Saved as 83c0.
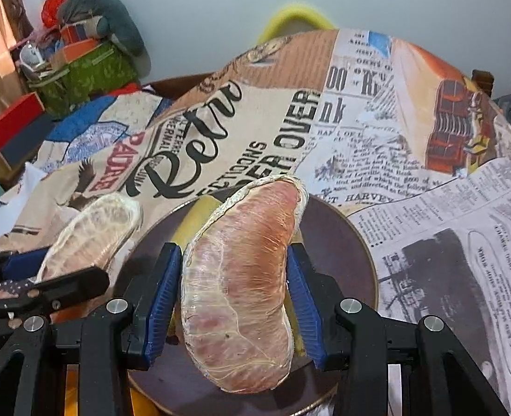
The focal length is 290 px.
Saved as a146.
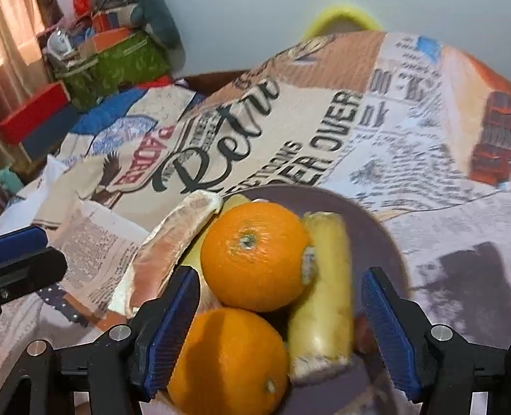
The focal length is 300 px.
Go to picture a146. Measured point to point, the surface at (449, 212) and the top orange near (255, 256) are 7.2 inches apart.
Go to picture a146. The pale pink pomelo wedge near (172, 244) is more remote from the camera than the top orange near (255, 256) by 2.3 inches.
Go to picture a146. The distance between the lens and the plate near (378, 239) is 7.8 inches.
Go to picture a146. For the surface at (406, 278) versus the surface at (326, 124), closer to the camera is the surface at (406, 278).
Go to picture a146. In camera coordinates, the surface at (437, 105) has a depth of 14.3 inches.
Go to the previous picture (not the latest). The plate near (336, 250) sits 7.8 inches from the camera.
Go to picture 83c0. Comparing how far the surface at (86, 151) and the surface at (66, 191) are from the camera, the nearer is the surface at (66, 191).
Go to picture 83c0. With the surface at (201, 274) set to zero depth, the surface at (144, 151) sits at 10.7 inches.
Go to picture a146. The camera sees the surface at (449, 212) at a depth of 8.8 inches.
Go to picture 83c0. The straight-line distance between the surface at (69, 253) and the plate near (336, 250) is 7.0 inches.
